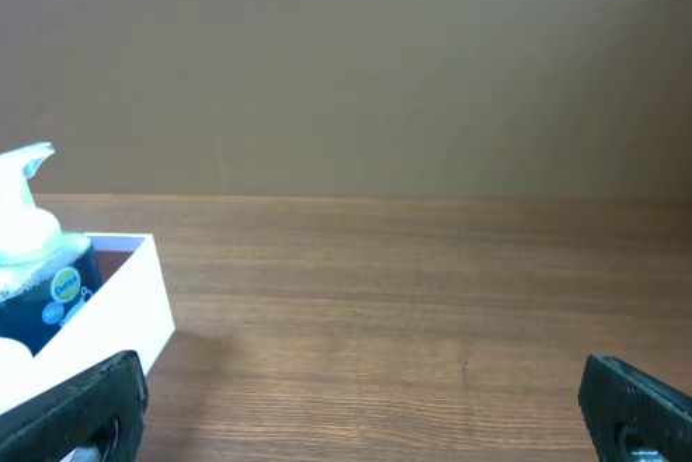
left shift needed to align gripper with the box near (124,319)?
Yes.
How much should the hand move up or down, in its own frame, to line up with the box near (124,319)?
12.6 cm down.
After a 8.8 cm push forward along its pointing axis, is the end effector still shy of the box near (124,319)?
Yes.
